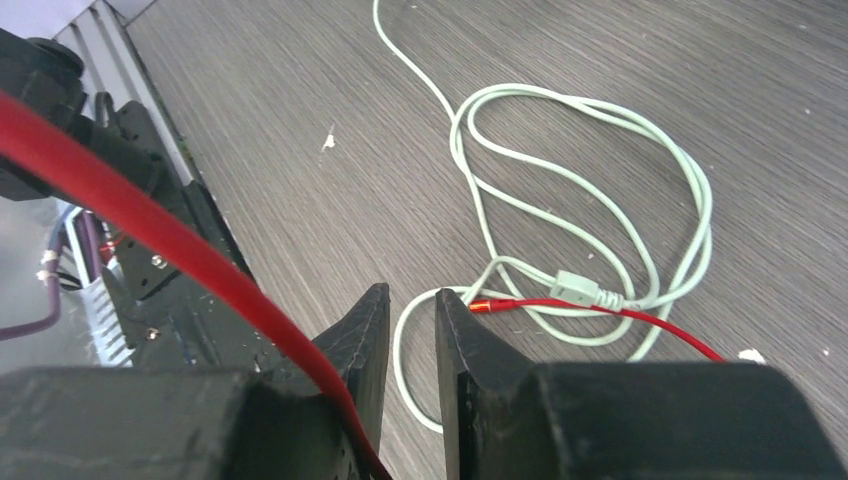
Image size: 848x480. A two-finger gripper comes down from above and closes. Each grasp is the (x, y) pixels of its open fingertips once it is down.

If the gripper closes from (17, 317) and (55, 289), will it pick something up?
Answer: No

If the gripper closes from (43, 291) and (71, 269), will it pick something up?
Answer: Yes

